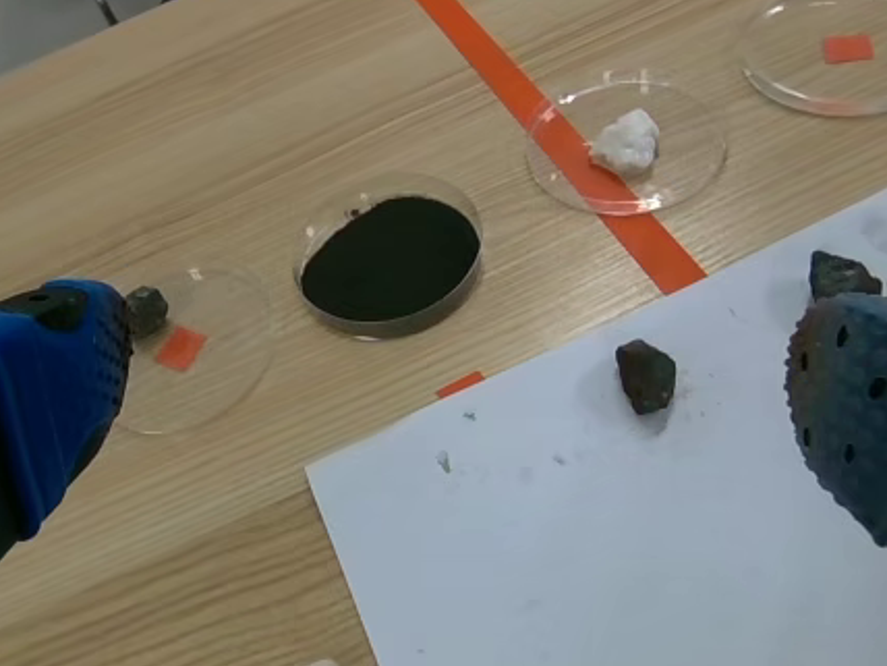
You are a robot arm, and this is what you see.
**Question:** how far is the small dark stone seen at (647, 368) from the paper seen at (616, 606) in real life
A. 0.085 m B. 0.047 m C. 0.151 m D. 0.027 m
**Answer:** A

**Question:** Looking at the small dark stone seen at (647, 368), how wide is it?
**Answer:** 0.020 m.

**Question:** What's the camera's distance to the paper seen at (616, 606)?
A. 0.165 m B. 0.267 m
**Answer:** B

